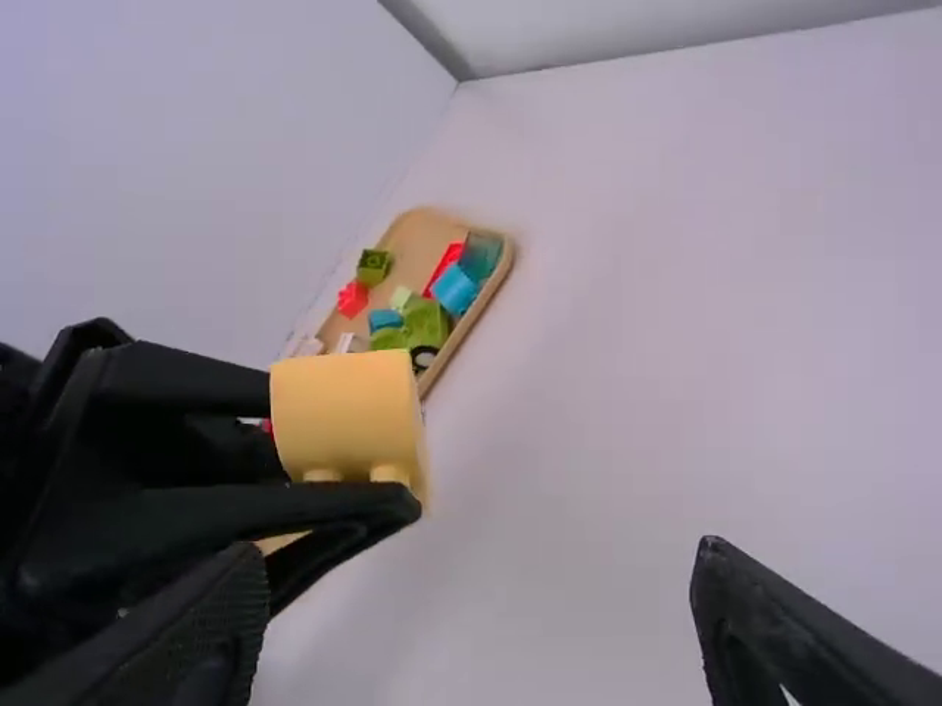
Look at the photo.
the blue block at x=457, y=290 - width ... 3.6 centimeters
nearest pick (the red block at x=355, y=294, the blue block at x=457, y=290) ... The blue block
